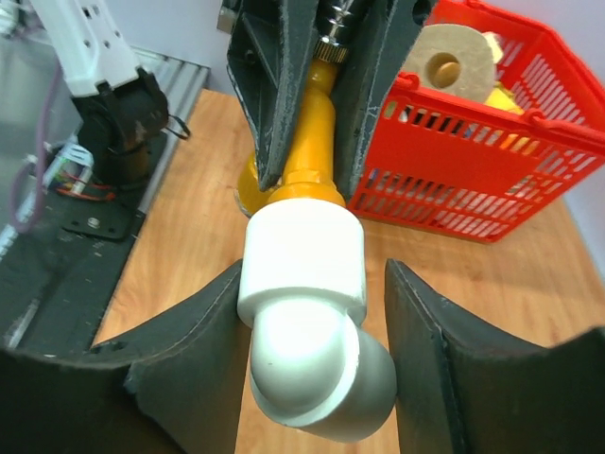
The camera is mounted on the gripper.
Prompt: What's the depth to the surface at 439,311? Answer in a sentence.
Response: The camera sees the surface at 439,311 at a depth of 95 mm.

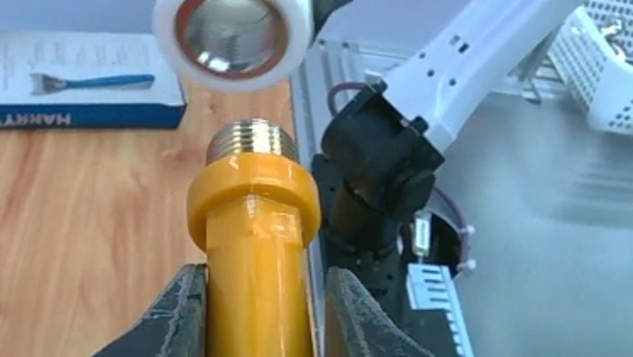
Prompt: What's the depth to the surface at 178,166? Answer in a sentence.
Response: The camera sees the surface at 178,166 at a depth of 683 mm.

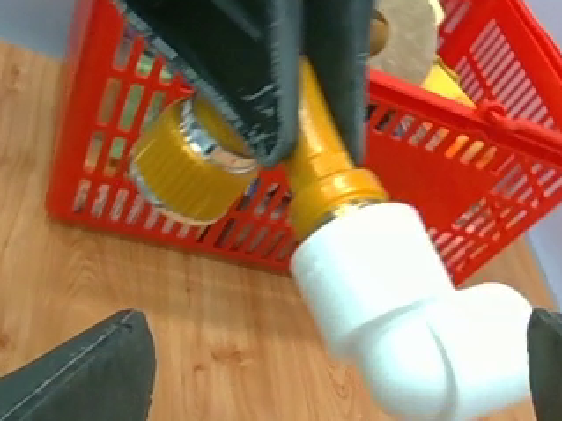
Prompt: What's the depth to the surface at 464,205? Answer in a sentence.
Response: The camera sees the surface at 464,205 at a depth of 621 mm.

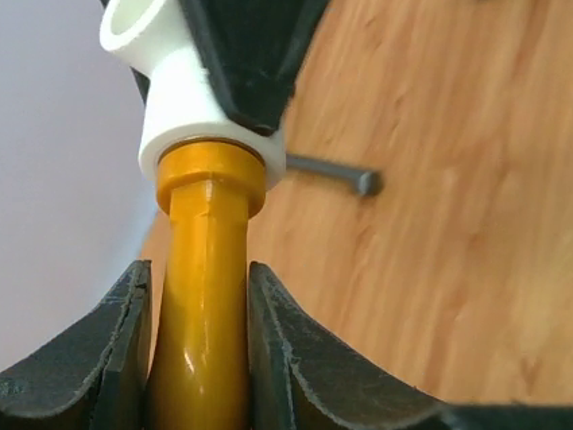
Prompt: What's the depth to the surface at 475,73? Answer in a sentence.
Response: The camera sees the surface at 475,73 at a depth of 552 mm.

